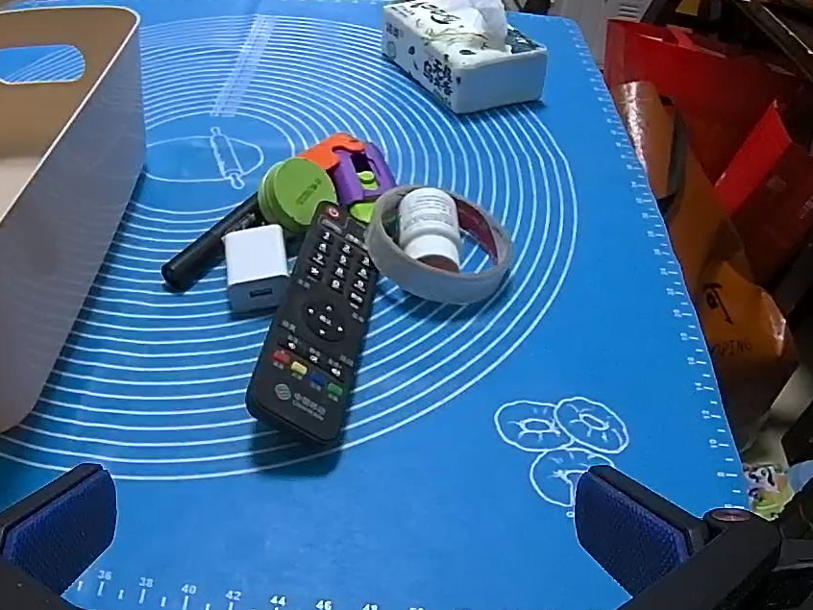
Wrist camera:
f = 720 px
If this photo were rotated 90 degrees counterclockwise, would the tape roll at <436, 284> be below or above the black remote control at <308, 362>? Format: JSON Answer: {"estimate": "above"}
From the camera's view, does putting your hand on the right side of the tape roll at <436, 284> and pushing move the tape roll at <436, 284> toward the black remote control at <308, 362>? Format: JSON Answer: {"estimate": "yes"}
